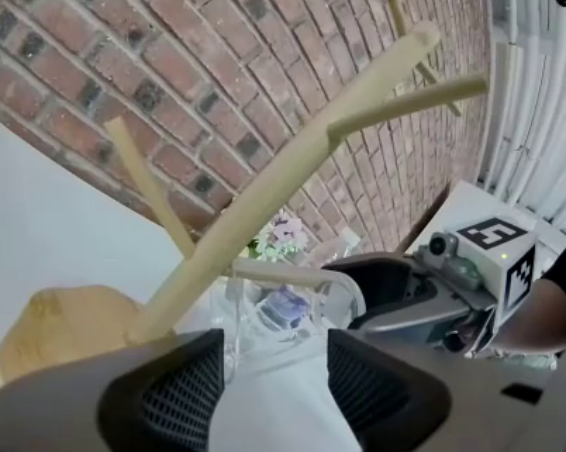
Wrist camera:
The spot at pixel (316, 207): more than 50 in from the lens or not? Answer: No
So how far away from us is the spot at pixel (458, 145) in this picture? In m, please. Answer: Looks like 1.053 m.
